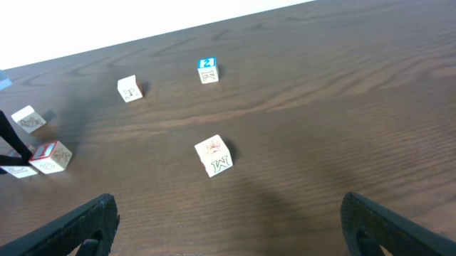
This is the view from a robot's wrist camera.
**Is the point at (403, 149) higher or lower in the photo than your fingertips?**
Higher.

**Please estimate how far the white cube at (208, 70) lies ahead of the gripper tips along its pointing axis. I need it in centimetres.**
30.4 centimetres.

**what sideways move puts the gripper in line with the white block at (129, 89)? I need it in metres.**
Left: 0.160 metres.

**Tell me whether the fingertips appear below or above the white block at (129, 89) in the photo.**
Below.

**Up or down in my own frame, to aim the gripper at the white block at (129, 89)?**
Down.

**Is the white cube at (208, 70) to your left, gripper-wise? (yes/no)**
Yes.

